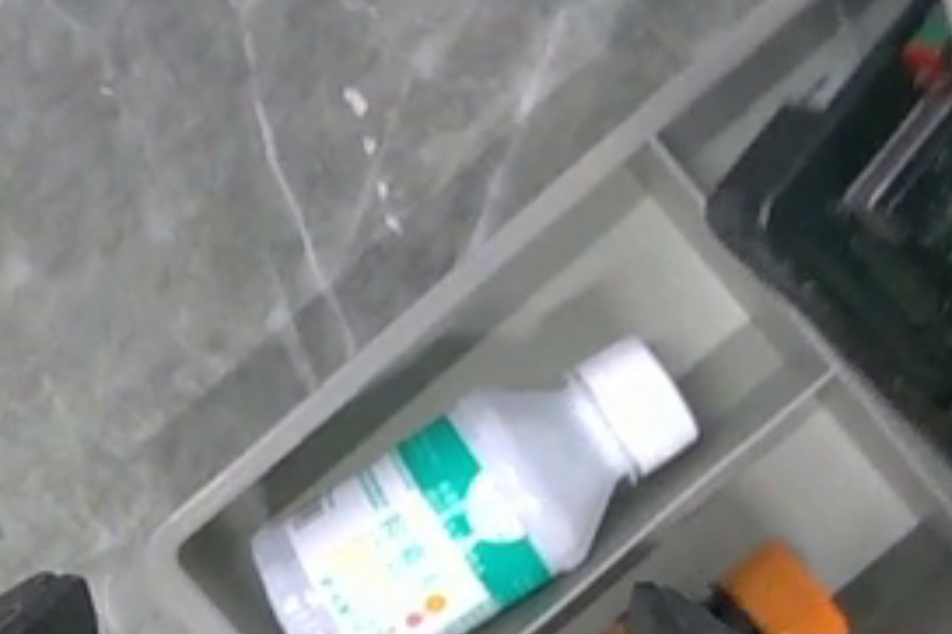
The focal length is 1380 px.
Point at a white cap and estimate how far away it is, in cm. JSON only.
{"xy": [635, 390], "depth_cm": 30.1}
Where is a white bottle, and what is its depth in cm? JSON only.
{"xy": [488, 502], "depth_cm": 29.4}
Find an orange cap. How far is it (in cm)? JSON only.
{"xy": [782, 597], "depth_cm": 30.8}
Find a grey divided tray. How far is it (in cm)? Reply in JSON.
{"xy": [806, 460], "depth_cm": 34.1}
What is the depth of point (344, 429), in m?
0.33
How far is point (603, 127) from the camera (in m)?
0.33
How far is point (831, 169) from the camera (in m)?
0.18
